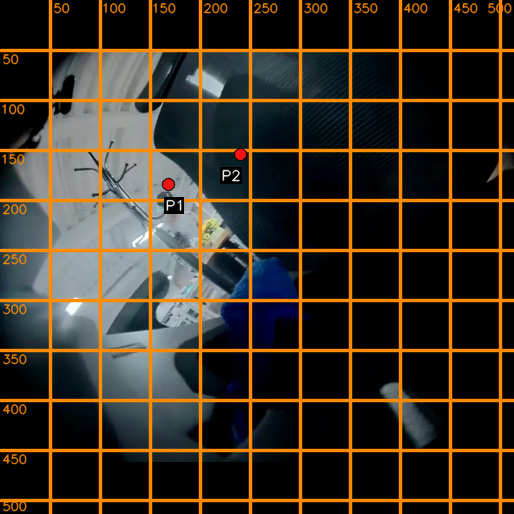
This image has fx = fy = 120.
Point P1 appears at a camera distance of 204.6 cm.
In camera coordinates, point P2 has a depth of 11.7 cm.
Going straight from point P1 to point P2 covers 304.7 cm.
